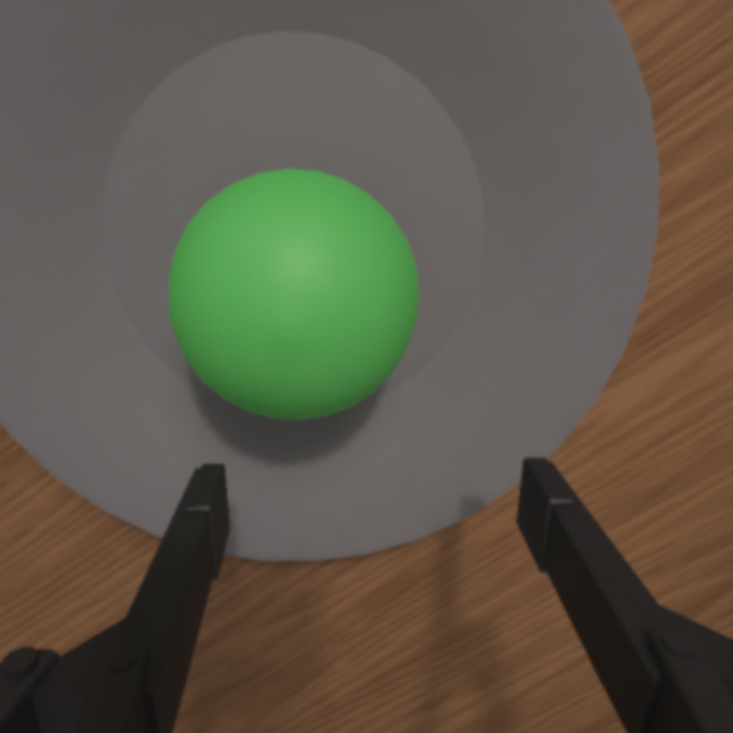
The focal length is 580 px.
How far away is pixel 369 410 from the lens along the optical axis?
0.205 meters

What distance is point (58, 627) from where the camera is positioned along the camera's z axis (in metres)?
0.234

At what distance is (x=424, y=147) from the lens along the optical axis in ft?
0.578

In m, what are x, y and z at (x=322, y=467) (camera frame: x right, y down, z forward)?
(-0.016, 0.035, 0.205)

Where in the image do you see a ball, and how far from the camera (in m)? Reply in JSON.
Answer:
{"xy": [293, 294], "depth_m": 0.122}

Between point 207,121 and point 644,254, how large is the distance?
0.137 meters

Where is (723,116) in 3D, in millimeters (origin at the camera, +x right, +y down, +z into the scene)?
(113, -80, 184)

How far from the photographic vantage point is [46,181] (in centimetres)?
16.6

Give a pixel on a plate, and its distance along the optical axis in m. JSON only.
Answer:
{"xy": [240, 67], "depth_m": 0.164}

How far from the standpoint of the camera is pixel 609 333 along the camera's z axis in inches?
7.21

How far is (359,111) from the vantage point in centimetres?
17.1

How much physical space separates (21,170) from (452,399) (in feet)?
0.500

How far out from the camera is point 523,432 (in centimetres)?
19.6

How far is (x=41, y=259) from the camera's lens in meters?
0.173
